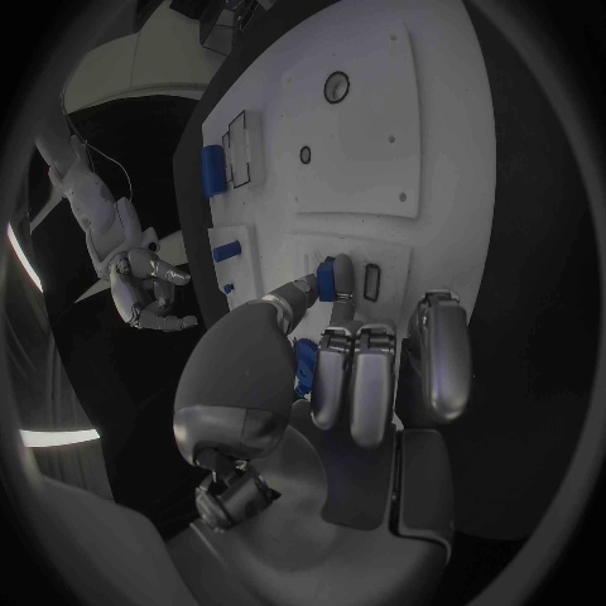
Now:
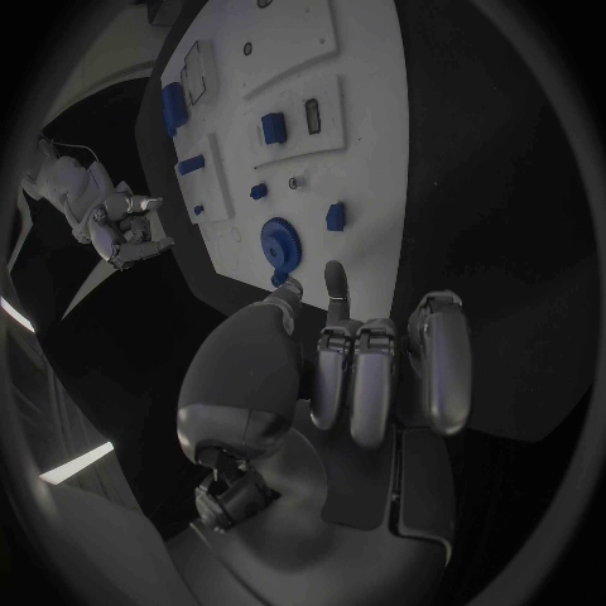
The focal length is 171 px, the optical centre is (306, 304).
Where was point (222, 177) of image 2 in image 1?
[258, 275]
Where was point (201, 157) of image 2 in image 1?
[237, 243]
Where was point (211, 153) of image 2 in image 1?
[249, 246]
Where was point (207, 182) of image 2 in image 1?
[242, 271]
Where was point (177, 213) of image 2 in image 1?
[205, 266]
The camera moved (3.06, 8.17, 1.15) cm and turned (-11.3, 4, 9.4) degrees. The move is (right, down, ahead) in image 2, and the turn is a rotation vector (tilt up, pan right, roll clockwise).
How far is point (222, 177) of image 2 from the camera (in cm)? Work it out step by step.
In image 1: (258, 275)
Lens distortion: too large to triangulate
Estimated depth ≈ 20.2 cm
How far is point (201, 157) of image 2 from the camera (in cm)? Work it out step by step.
In image 1: (237, 243)
Lens distortion: too large to triangulate
Estimated depth ≈ 18.4 cm
